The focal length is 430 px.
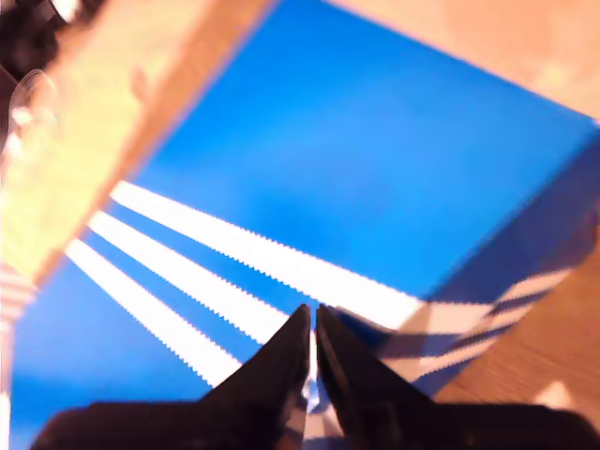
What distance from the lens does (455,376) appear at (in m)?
0.23

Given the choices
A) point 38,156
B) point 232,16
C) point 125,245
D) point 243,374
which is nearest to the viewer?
point 243,374

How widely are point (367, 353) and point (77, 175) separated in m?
0.56

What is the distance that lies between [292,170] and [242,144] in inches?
1.62

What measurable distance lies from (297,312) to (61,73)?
76.2cm

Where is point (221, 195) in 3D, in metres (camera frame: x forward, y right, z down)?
(0.213, -0.042, -0.015)

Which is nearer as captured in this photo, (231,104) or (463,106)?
(463,106)

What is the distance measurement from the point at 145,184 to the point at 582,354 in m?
0.25

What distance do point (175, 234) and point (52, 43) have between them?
710mm

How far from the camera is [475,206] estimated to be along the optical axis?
0.14 meters

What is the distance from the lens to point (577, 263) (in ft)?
0.72

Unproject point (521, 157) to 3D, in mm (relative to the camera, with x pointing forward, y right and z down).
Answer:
(137, 69, -21)

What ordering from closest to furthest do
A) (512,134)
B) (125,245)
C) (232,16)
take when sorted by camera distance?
(512,134) → (125,245) → (232,16)

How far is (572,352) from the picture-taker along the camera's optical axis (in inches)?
8.31

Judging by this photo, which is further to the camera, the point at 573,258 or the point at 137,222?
the point at 137,222

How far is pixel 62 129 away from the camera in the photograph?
632 mm

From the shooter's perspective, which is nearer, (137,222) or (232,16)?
(137,222)

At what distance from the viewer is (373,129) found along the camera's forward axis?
0.17 m

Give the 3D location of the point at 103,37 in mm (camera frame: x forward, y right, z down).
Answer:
(662, -312, -289)

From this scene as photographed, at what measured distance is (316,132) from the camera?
7.58 inches

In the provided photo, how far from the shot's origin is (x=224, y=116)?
9.31 inches

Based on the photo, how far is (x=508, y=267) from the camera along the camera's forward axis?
0.516 ft

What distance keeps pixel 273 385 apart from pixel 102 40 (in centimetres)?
72.4
